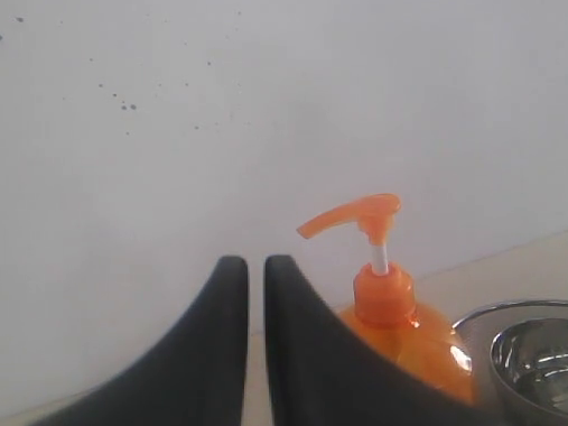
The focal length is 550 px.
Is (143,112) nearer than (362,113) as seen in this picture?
Yes

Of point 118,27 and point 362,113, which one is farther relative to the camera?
point 362,113

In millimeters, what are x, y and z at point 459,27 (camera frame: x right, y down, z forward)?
(210, -222, 659)

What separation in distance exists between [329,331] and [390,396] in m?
0.020

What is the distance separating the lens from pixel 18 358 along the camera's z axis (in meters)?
0.606

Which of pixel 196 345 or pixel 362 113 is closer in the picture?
pixel 196 345

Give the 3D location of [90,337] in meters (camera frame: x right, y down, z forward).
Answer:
(-0.219, 0.140, 0.630)

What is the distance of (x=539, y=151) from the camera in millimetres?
775

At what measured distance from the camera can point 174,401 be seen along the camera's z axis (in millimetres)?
63

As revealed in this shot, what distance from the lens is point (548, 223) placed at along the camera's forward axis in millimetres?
831

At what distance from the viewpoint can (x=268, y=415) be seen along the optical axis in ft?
1.953

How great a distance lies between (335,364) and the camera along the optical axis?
0.248 ft

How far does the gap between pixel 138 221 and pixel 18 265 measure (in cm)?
12.7

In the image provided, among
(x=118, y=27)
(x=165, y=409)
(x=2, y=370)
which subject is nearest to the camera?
(x=165, y=409)

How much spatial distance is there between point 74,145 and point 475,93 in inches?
19.14

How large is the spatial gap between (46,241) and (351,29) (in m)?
0.400

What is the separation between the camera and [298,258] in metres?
0.695

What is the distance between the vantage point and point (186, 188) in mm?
605

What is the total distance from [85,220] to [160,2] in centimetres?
23.7

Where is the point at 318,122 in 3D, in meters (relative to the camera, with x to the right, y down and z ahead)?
(0.040, -0.105, 0.635)

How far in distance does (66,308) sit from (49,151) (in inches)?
7.00

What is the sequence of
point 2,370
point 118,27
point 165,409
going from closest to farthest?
1. point 165,409
2. point 118,27
3. point 2,370

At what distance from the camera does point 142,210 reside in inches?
23.43
